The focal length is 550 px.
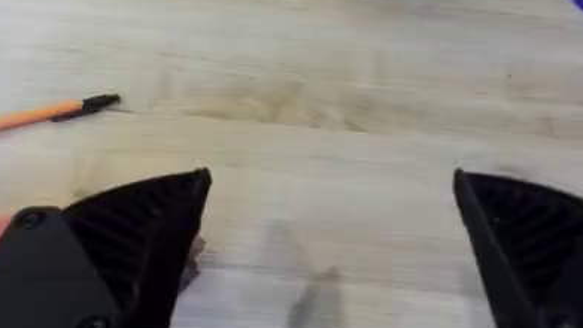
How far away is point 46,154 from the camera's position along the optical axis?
20.32 inches

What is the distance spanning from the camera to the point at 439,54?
20.60 inches

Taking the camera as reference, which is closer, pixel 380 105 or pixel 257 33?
pixel 380 105

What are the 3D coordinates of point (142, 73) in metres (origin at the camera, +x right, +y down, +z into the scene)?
(-0.145, -0.089, 0.539)

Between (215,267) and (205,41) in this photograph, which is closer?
(215,267)

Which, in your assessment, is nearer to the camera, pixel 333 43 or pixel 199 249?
pixel 199 249

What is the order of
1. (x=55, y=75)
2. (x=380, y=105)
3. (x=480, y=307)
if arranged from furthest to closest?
(x=55, y=75) > (x=380, y=105) > (x=480, y=307)

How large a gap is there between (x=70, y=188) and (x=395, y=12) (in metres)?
0.35

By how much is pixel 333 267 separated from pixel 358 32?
235 millimetres

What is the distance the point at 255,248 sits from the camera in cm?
47.3

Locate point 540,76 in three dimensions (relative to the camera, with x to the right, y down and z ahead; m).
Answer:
(0.240, -0.084, 0.507)

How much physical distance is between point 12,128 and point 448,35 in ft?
1.40

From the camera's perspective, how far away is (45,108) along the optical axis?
527mm

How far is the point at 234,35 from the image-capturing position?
0.55 m

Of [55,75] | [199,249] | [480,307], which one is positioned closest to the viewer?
[480,307]

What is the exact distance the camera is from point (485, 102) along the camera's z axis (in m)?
0.50

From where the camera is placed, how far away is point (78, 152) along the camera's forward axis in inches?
20.25

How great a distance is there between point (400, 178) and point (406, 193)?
0.58 inches

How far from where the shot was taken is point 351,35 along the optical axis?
0.54 meters

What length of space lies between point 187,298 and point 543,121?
0.35 metres

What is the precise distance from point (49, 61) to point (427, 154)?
0.38 meters

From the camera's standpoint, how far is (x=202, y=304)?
46.0 centimetres

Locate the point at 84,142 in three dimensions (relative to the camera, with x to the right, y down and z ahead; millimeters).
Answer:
(-191, -21, 518)
